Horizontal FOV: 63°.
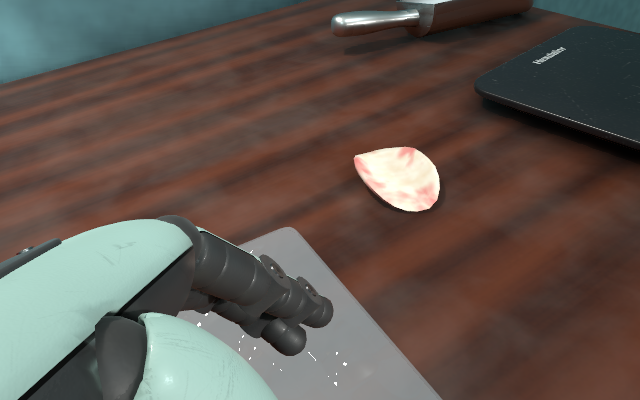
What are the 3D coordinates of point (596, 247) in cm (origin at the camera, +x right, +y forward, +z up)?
(14.0, 26.5, -2.4)

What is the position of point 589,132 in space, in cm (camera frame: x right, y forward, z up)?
(16.9, 32.8, 4.2)

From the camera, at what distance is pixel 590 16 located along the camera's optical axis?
40.52 inches

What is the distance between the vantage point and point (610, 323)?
228 mm

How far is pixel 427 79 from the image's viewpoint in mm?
441

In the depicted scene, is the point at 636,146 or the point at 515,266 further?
the point at 636,146

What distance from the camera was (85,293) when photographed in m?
0.075

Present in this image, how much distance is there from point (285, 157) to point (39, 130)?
0.214 metres

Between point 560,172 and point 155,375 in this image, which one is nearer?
point 155,375

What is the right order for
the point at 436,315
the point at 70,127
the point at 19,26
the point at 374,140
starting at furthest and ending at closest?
the point at 19,26 > the point at 70,127 > the point at 374,140 > the point at 436,315

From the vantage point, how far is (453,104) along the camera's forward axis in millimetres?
401

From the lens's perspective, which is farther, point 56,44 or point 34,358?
point 56,44

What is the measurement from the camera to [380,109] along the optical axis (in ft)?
1.326

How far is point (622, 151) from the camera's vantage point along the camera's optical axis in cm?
33.2

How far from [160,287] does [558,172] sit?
288 millimetres

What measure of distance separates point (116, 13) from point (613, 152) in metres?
0.485

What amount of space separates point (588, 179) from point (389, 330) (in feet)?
0.545

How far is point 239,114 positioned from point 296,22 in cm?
21.9

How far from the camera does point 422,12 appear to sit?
1.623ft

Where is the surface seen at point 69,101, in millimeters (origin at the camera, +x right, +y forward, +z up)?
(-222, 463, 87)

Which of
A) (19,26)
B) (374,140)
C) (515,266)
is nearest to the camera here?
(515,266)

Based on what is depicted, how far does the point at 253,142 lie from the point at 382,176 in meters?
0.107

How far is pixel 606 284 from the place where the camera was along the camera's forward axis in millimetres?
245
